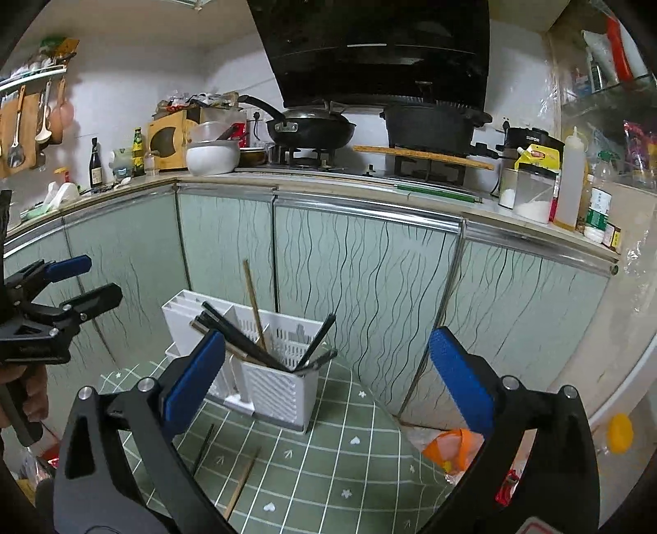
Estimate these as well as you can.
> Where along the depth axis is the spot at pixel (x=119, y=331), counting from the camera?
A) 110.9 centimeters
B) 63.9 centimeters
B) 63.9 centimeters
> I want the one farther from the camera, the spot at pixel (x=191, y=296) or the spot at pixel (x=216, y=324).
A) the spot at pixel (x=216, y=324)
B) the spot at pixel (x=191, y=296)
B) the spot at pixel (x=191, y=296)
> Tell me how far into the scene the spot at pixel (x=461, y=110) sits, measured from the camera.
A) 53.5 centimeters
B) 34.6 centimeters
A) 53.5 centimeters
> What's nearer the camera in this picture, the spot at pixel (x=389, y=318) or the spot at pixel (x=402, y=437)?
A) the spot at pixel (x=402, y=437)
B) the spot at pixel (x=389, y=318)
A) the spot at pixel (x=402, y=437)
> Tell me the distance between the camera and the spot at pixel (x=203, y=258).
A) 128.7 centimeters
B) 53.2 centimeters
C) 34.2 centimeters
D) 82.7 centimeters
D) 82.7 centimeters
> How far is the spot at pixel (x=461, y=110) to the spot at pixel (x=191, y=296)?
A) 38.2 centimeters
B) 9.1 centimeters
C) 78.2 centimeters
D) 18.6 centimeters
C) 78.2 centimeters
